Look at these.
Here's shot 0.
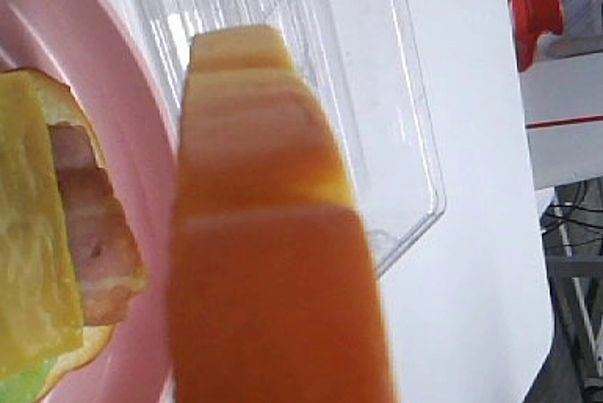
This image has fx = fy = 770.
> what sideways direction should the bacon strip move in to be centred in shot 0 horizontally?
right
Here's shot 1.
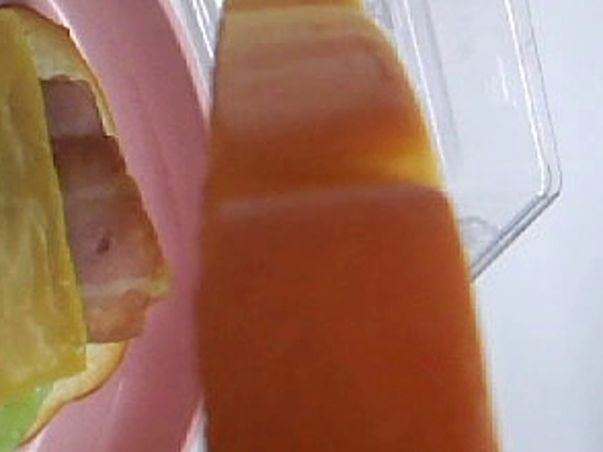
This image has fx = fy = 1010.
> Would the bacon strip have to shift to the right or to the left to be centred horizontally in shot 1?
right
